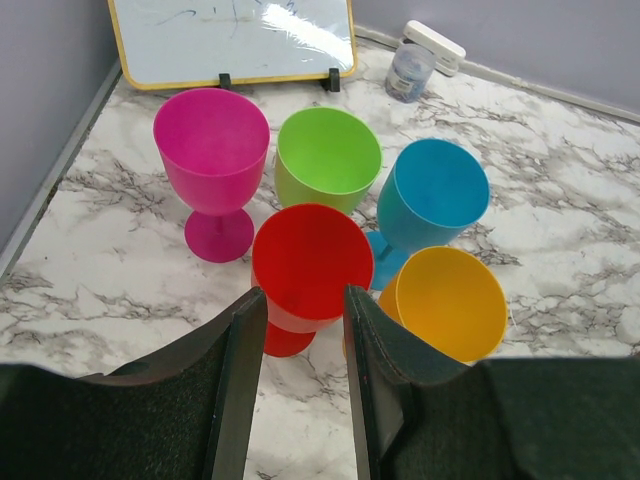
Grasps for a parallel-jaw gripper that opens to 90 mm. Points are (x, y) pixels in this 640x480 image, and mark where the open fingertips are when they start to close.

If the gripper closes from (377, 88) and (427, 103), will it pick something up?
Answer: No

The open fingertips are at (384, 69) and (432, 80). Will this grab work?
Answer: Yes

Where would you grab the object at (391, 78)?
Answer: [[383, 63], [432, 87]]

